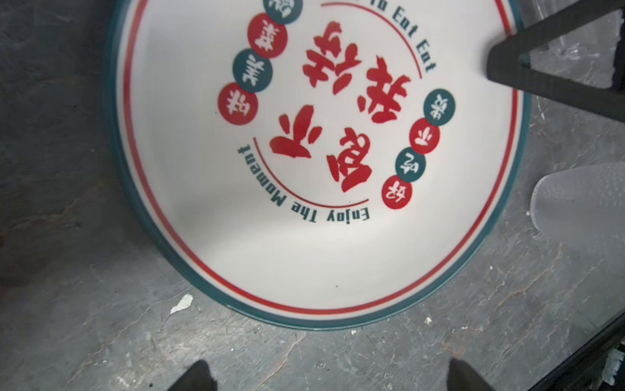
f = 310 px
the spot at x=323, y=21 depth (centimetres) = 15.1
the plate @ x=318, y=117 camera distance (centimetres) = 15.9
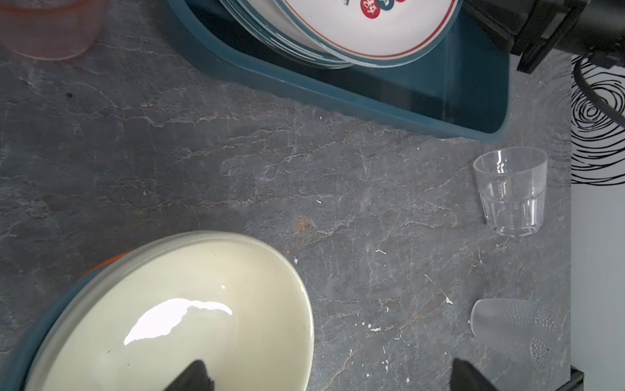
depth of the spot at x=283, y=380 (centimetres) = 17.1
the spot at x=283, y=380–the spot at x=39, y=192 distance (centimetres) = 16.9
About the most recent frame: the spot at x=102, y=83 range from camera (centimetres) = 20.3
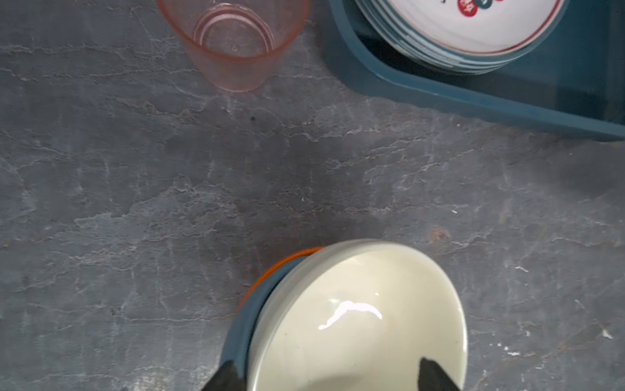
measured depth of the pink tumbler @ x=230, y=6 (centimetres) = 22.5
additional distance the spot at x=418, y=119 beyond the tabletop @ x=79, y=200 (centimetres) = 5.7
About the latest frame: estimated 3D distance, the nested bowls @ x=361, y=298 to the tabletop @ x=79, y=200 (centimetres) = 18.4
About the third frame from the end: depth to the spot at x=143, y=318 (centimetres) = 15.5
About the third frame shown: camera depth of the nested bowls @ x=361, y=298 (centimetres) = 18.0
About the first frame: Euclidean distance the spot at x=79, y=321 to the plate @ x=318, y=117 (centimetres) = 13.9
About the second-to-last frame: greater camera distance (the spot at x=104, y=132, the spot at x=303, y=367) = spot at x=104, y=132
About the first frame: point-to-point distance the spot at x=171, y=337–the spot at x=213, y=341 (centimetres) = 2.0
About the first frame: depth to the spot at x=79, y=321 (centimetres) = 14.5
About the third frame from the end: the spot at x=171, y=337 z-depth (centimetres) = 16.0
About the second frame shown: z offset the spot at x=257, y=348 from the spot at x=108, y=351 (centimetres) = 3.7
